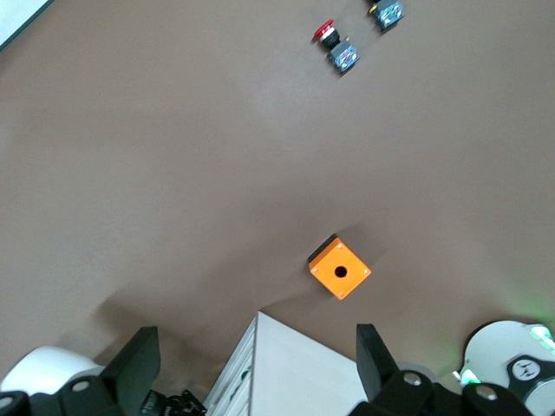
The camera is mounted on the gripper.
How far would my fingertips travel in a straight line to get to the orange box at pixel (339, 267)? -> I estimate 42.9 cm.
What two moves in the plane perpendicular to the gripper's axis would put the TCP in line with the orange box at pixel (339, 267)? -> Move the gripper 11.7 cm to the right and 8.7 cm down.
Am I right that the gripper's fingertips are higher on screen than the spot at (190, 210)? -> No.
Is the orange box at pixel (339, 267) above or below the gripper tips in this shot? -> In the shot, the orange box at pixel (339, 267) is above the gripper tips.
